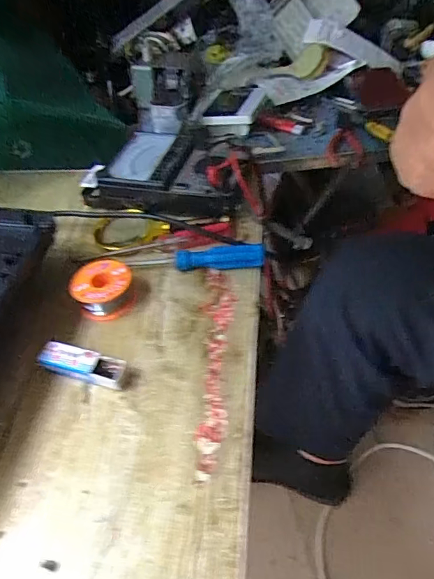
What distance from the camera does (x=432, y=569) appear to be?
65.5cm

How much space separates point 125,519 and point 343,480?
0.558m

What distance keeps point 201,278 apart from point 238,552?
242 mm

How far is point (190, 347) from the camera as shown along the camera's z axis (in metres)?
0.378

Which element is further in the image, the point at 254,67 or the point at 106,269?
the point at 254,67

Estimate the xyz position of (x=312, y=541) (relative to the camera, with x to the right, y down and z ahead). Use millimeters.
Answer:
(154, 406, 687)

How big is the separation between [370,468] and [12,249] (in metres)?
0.672

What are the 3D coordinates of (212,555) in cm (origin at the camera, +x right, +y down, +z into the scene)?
(-0.3, 16.8, 26.9)

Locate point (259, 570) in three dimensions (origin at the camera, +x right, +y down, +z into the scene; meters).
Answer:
(0.065, 0.435, 0.660)

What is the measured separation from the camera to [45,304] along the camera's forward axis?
1.301 ft

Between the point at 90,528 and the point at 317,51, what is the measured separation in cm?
73.5

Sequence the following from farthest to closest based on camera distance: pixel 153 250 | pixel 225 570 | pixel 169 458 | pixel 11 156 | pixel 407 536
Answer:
1. pixel 407 536
2. pixel 11 156
3. pixel 153 250
4. pixel 169 458
5. pixel 225 570

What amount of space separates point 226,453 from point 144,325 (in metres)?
0.142

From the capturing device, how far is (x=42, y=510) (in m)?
0.295

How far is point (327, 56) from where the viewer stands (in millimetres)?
704

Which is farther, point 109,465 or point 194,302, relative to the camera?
point 194,302

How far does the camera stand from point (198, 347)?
37.7 centimetres

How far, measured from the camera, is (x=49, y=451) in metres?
0.323

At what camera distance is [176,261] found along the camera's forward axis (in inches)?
17.20

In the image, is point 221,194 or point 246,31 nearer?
point 221,194

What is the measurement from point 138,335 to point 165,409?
80 mm

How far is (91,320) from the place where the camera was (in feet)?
1.328

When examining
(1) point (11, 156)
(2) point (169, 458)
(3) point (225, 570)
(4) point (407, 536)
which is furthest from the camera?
(4) point (407, 536)
